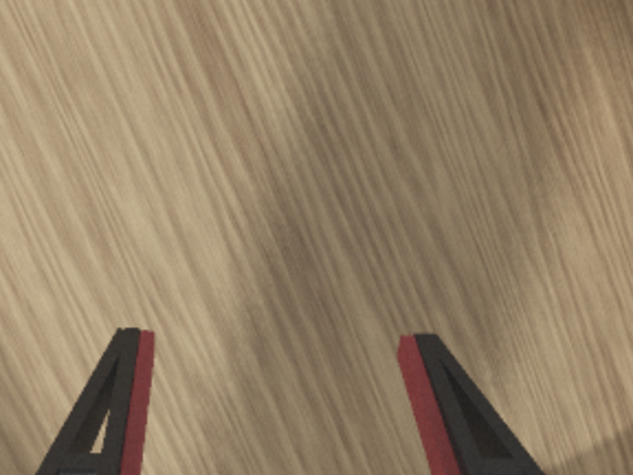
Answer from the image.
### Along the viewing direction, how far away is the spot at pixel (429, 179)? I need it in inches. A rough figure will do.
The camera is 8 in from the spot at pixel (429, 179).

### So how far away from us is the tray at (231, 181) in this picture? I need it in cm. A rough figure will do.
Roughly 18 cm from the viewpoint.

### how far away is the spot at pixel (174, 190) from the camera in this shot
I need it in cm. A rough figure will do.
About 17 cm.

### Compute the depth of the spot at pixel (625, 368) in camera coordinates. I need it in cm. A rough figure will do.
Approximately 21 cm.

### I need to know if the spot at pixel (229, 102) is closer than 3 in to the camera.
No

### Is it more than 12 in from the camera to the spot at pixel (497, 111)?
No

